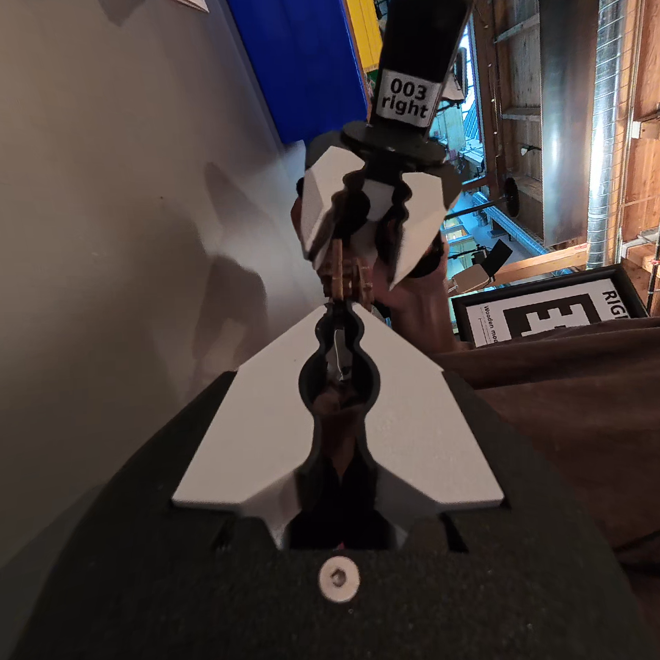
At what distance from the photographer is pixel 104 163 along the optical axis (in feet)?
0.482

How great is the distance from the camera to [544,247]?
4.544 metres

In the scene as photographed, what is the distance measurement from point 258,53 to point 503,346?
1.278 ft

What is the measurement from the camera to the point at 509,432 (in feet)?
0.248

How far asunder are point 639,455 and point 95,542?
33.0 centimetres

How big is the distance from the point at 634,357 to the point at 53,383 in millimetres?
415

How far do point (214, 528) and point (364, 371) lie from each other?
0.185ft

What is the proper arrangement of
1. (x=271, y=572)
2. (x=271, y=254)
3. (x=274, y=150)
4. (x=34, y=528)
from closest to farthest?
1. (x=271, y=572)
2. (x=34, y=528)
3. (x=271, y=254)
4. (x=274, y=150)

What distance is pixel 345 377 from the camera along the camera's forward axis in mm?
369

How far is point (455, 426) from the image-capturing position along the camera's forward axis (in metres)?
0.078

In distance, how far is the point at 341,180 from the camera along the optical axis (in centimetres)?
18.1

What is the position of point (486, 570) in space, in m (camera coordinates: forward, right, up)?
(0.048, 0.023, -0.036)

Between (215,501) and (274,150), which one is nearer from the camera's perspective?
(215,501)

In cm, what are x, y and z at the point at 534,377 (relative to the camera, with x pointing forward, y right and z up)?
(32.7, 20.4, -4.8)

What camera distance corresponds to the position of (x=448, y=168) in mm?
226

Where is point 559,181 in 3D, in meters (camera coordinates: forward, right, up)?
(3.770, 2.584, 1.661)

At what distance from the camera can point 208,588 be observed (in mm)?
48

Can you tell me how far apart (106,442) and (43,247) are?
6.6 centimetres

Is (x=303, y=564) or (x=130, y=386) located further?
(x=130, y=386)

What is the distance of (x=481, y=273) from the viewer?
8.210 ft

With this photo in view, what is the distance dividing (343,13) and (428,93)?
179 millimetres

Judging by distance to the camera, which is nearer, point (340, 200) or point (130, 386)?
point (130, 386)

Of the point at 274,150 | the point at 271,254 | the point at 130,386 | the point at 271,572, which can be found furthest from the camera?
the point at 274,150
